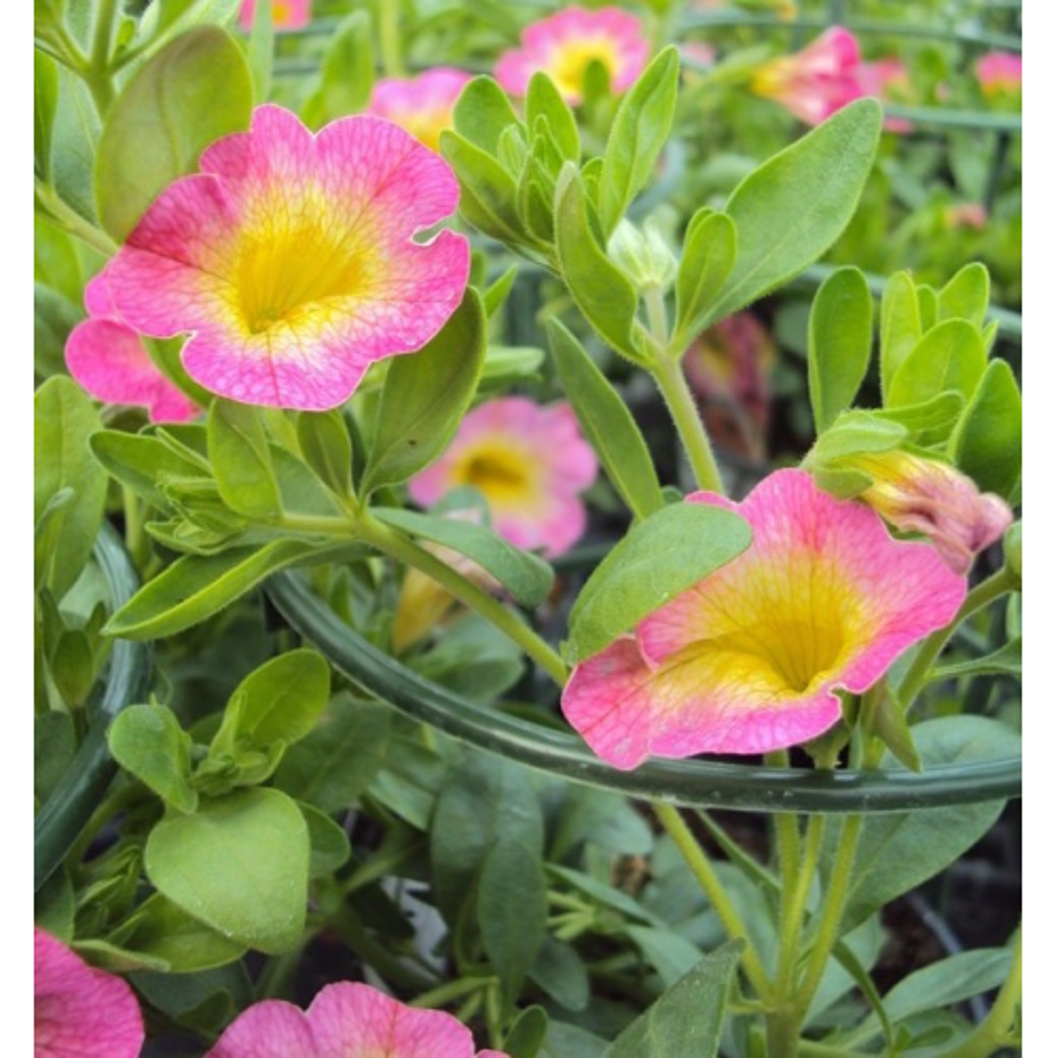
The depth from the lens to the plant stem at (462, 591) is 20.9 cm.
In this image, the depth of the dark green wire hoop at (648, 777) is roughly 19.3 cm.
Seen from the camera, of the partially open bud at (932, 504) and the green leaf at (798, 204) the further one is the green leaf.
